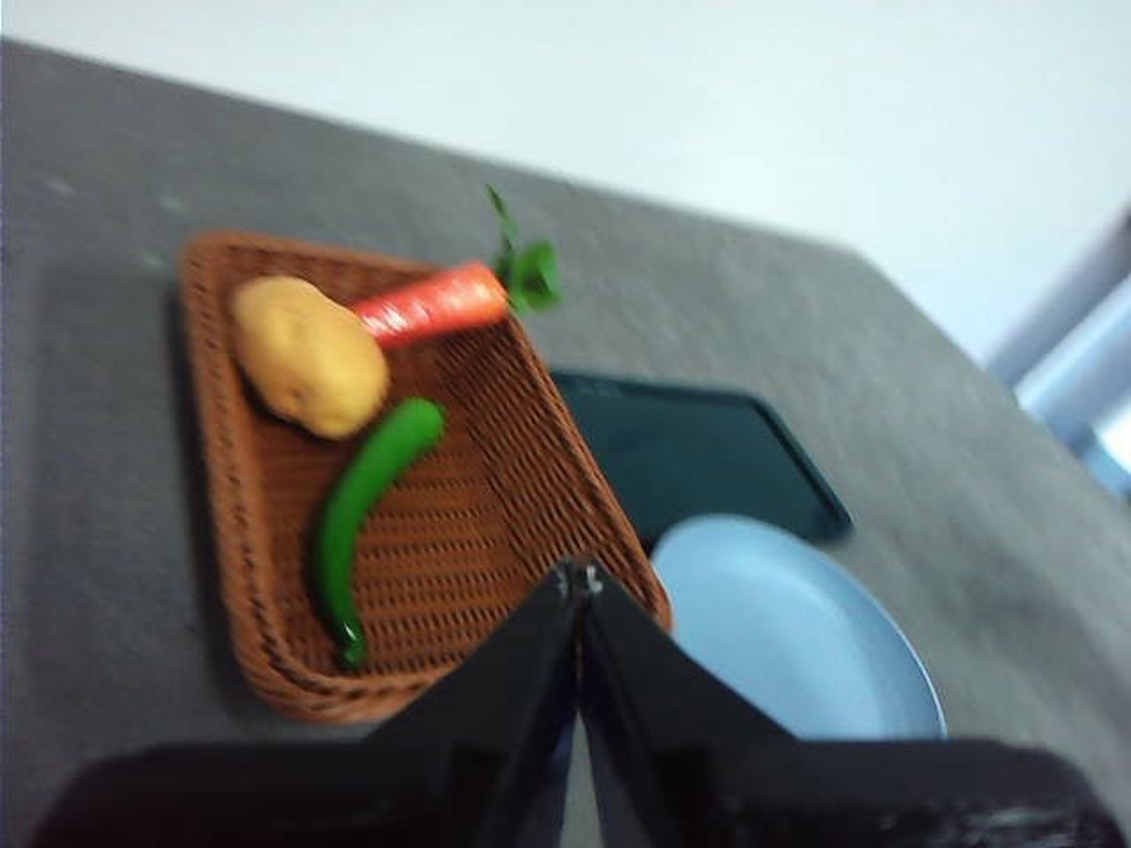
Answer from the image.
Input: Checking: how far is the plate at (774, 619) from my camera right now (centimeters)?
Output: 50.8 centimeters, roughly.
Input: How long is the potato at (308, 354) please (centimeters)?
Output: That's around 9.1 centimeters.
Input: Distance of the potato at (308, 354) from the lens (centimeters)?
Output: Somewhere near 39.2 centimeters.
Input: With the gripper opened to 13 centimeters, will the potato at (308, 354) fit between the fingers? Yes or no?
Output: Yes
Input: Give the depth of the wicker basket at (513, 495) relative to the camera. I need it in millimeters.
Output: Estimated at 454 millimeters.
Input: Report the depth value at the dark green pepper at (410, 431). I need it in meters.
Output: The dark green pepper at (410, 431) sits about 0.422 meters away.
